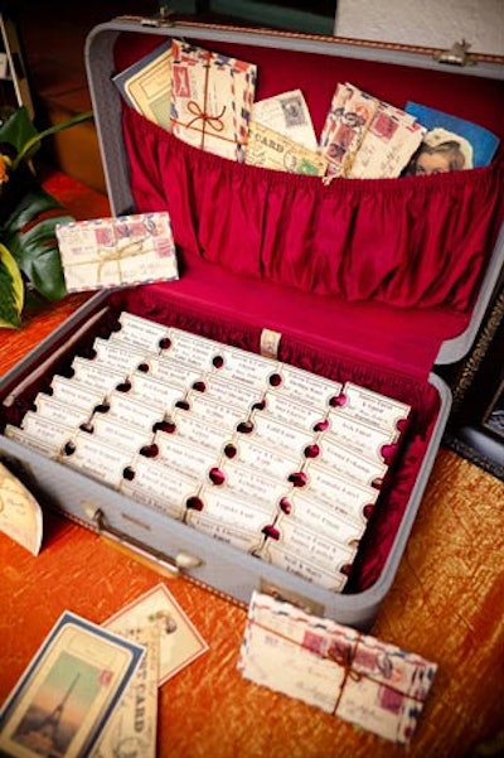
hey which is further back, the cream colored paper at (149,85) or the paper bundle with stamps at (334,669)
The cream colored paper is more distant.
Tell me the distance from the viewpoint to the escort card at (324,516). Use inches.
Looks like 27.4 inches.
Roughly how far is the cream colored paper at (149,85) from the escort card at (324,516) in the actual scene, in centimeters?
Best guess: 46.9 centimeters.
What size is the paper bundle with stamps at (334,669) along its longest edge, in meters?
I'd guess 0.159 meters.
